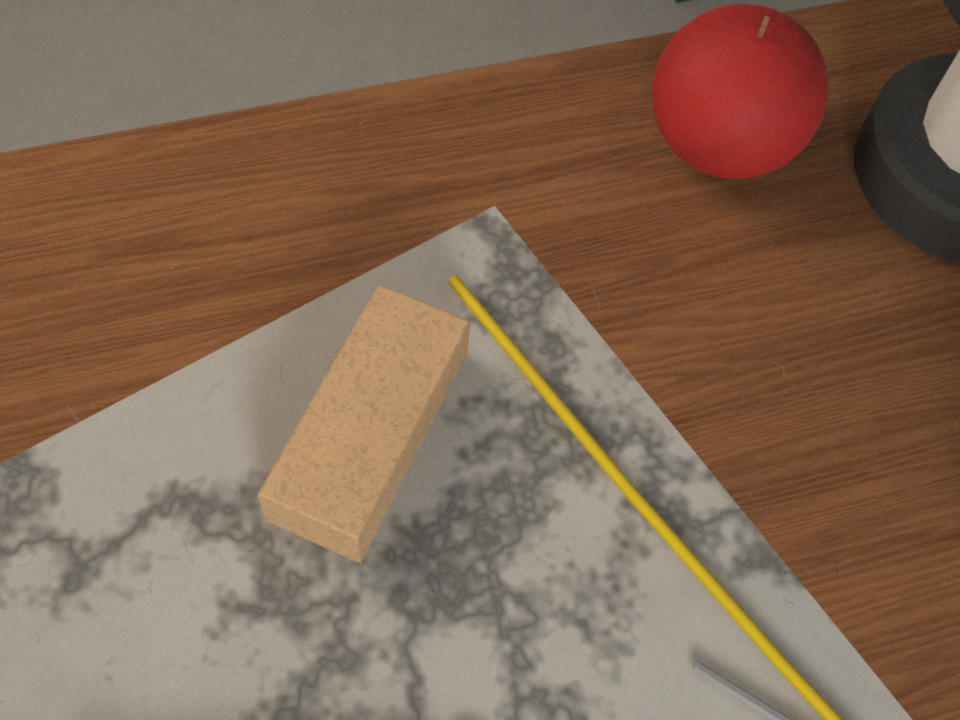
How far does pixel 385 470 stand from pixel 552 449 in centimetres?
7.9

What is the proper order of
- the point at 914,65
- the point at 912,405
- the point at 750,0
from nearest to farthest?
the point at 912,405
the point at 914,65
the point at 750,0

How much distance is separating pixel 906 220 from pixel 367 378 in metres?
0.266

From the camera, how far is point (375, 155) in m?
0.558

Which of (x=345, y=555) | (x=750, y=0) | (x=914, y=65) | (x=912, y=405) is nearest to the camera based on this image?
(x=345, y=555)

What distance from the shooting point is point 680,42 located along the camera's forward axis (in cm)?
52.3

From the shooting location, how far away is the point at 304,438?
45.2cm

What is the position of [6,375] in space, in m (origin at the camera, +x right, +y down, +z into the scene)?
(-0.202, 0.007, 0.491)

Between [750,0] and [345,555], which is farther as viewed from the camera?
[750,0]

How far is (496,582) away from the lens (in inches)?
18.10

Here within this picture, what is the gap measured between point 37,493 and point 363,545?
0.136 m

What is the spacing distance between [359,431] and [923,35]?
1.268ft

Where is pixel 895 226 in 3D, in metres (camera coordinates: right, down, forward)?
(0.198, -0.064, 0.547)

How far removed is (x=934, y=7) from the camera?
24.75 inches

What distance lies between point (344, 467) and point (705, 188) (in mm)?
234

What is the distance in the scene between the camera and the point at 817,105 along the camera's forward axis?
0.518m

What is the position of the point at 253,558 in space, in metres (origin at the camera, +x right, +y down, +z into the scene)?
(-0.090, 0.079, 0.459)

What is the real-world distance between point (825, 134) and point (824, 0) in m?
1.189

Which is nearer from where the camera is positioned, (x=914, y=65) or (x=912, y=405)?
(x=912, y=405)

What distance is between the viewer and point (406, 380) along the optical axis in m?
0.467

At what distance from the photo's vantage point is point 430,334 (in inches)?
18.82

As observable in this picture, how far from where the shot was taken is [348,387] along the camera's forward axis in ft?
1.523
